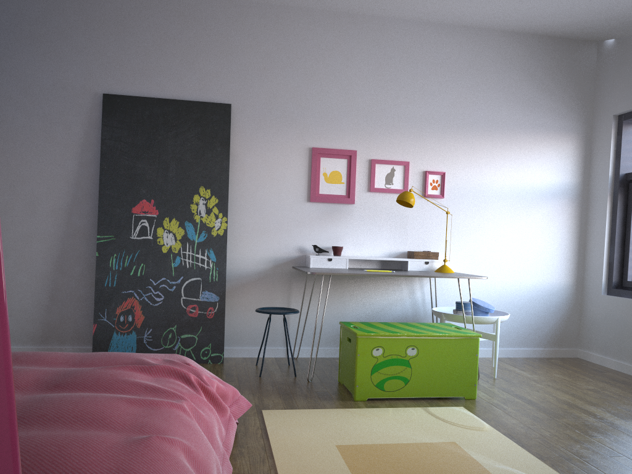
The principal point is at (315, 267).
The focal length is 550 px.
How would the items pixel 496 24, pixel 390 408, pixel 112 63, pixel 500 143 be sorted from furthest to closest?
pixel 500 143
pixel 496 24
pixel 112 63
pixel 390 408

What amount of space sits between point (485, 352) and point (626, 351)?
1088 mm

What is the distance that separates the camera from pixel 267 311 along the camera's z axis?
3960mm

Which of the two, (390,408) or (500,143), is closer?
(390,408)

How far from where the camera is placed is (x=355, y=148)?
4509mm

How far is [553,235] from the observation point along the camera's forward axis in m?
4.87

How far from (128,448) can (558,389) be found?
329 cm

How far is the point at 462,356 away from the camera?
3.42 metres

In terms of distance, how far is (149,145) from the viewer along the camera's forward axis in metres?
4.16

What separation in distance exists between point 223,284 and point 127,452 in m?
2.94

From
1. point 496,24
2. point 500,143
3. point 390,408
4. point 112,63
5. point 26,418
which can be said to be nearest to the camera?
point 26,418

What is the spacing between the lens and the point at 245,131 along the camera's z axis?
4349 millimetres

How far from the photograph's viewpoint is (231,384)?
3602mm

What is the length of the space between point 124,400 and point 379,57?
3.73m

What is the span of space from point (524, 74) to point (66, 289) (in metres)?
4.19

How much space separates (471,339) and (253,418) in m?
1.44

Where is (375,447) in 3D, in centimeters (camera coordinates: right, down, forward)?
(28, 85, 256)

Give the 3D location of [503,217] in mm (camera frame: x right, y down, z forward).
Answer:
(1637, -433, 4775)

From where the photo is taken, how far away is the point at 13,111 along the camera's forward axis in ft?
13.3

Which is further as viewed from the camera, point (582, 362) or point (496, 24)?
point (582, 362)

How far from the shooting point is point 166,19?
4.20 m

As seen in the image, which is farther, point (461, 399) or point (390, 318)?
point (390, 318)

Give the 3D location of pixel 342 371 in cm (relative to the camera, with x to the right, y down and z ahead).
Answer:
(18, 70, 367)
